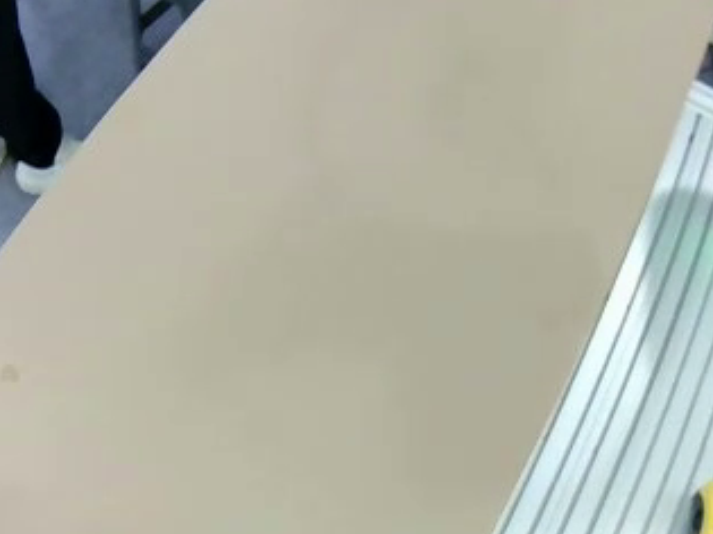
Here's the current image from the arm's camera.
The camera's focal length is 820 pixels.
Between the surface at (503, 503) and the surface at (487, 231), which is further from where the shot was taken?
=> The surface at (487, 231)
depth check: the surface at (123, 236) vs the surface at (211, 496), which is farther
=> The surface at (123, 236)
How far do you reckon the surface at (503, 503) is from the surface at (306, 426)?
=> 20.0 centimeters
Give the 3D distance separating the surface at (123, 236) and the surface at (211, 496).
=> 30.1 centimeters
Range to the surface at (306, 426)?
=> 76.5 centimeters
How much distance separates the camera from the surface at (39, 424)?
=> 76.0 centimeters
